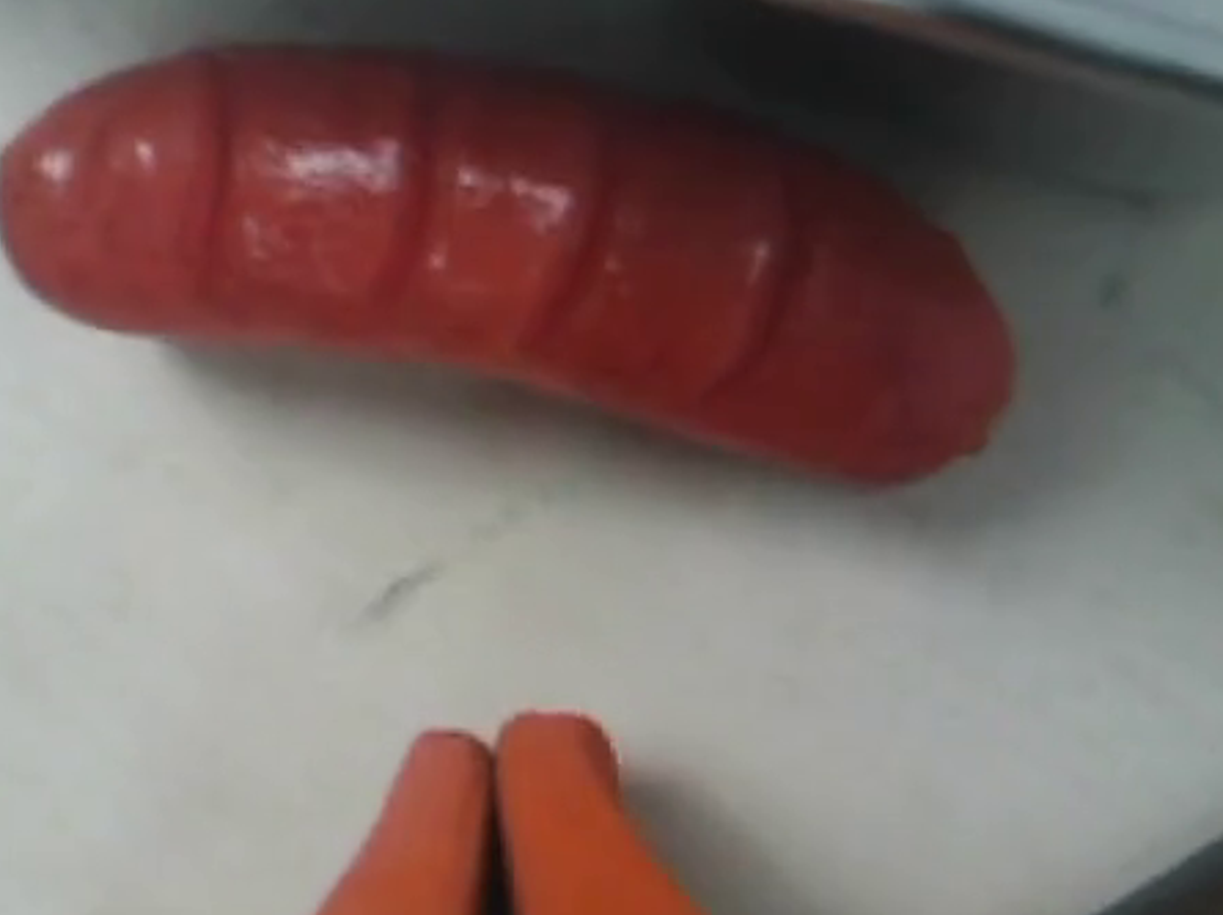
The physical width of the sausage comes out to 2.6 centimetres.
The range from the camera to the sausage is 11.1 centimetres.
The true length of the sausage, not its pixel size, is 9.0 centimetres.
